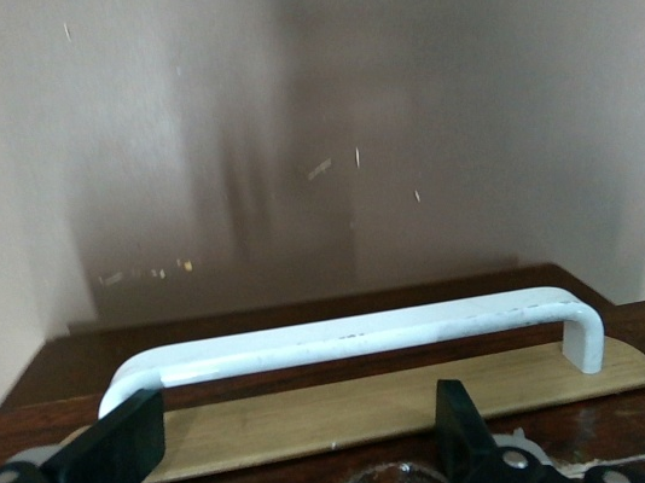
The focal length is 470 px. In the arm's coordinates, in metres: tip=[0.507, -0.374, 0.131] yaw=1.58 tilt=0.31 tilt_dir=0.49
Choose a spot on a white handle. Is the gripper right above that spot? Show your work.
White handle: pixel (195, 361)
Going straight down, the gripper lands at: (278, 236)
Offset right in the image ≈ -0.032 m
Offset up in the image ≈ 0.024 m, after correcting for the viewing angle (in raw pixels, the point is below the landing spot)
Image right, in the arm's axes = (cos(yaw), sin(yaw)) = (cos(1.58), sin(1.58)) = (-0.009, 1.000)
Image up, in the arm's axes = (-sin(yaw), cos(yaw)) = (-1.000, -0.009)
Move = offset right × image right + offset up × image up = -0.032 × (-0.009, 1.000) + 0.024 × (-1.000, -0.009) = (-0.024, -0.032) m
Goal = tip + move = (0.507, -0.374) + (-0.024, -0.032) = (0.483, -0.406) m
Distance to move = √((-0.024)² + (-0.032)²) = 0.040 m
Lined up (within 0.02 m)? 0.040 ≥ 0.02, so no
